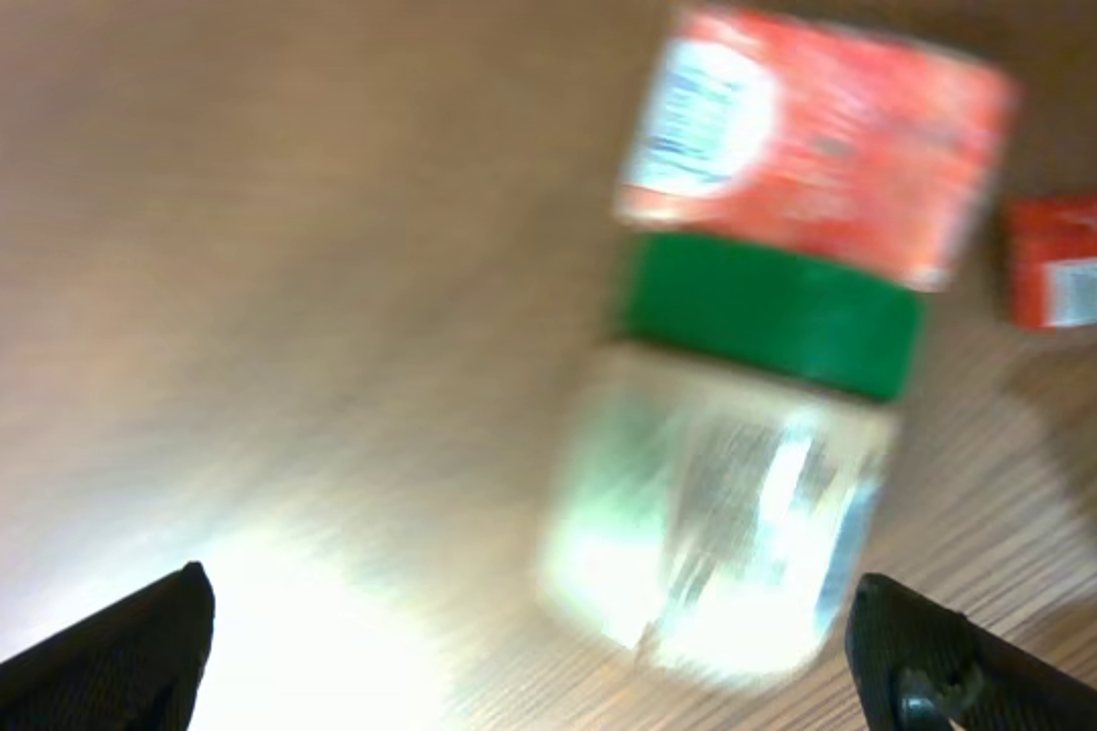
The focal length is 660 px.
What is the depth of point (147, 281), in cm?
23.1
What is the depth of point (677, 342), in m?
0.180
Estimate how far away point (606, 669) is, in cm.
19.9
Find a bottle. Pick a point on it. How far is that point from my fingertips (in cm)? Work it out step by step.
Where the fingertips would meet: at (529, 604), depth ≈ 9.5 cm
Bottle: at (736, 433), depth ≈ 17.3 cm
Forward = object depth - fingertip depth = 17.3 - 9.5 = 7.8 cm
Right of the fingertips ≈ 5.4 cm
Down from the fingertips ≈ -1.6 cm
Distance = √(forward² + right² + down²) = √(7.8² + 5.4² + (-1.6)²) = 9.6 cm
